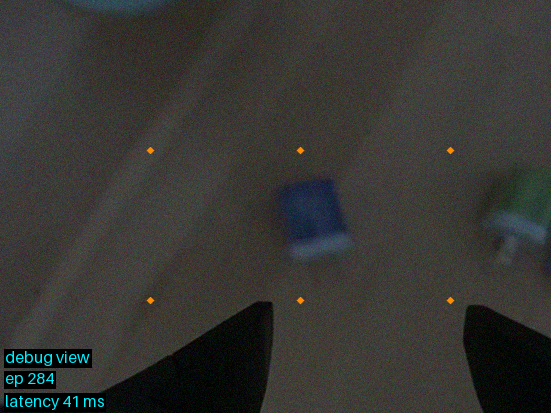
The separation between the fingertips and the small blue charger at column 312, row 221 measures ten centimetres.
